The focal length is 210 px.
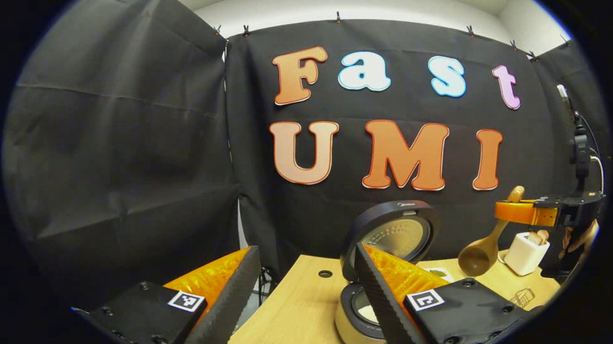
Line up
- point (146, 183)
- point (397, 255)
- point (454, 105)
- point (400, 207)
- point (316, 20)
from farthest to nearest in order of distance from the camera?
point (316, 20)
point (454, 105)
point (146, 183)
point (397, 255)
point (400, 207)

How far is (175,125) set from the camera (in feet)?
2.20

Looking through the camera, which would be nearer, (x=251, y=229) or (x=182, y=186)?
(x=182, y=186)

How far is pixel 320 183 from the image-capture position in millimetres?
917

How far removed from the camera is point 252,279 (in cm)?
12.9

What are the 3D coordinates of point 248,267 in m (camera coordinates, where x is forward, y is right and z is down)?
(0.125, -0.040, 0.077)

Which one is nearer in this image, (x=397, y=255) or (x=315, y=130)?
(x=397, y=255)

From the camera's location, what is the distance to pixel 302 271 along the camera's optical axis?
0.78 metres

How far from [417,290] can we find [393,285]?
15mm

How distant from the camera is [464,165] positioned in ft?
2.27

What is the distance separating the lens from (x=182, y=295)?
68 mm

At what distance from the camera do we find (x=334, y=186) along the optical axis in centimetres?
89.4

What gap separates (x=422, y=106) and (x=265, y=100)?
75.3cm

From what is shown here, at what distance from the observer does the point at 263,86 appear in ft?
3.12

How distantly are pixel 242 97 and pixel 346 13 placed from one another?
2.681 feet

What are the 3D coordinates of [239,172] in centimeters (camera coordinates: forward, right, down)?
(105.7, -36.0, 0.5)

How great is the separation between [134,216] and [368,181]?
89.3 centimetres
